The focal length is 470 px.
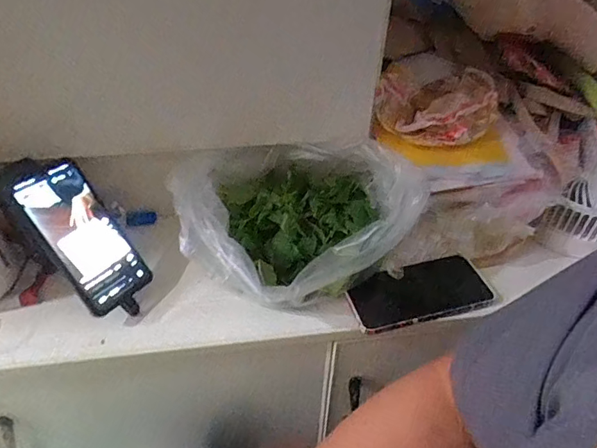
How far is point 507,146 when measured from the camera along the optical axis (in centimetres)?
55.4

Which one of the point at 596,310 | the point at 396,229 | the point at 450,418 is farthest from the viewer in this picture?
the point at 396,229

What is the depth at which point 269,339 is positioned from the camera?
49.9 centimetres

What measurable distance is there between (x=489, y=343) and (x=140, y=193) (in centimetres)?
45.4

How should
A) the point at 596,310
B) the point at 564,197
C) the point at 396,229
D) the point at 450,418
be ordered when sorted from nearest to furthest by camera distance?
the point at 596,310 < the point at 450,418 < the point at 396,229 < the point at 564,197

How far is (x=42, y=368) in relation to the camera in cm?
47.9

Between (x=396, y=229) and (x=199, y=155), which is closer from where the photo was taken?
(x=396, y=229)

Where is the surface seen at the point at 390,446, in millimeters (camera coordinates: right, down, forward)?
(79, 191, 405)

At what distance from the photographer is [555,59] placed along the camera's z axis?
1.873 ft

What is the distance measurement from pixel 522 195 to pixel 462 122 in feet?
0.36

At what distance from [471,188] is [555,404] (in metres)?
0.30

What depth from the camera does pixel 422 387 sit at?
43.1 centimetres

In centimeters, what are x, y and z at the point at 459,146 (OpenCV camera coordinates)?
(19.0, -9.1, 54.8)

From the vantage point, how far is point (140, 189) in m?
0.61

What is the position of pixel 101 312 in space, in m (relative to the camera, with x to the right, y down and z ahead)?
(-0.205, 0.092, 0.485)

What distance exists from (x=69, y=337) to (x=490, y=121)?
21.16 inches

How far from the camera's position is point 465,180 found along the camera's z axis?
21.26 inches

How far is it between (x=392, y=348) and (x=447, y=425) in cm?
14.8

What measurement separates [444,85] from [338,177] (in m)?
0.18

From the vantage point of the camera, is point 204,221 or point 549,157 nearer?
point 204,221

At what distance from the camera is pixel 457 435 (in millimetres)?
397

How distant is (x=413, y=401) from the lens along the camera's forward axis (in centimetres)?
42.3
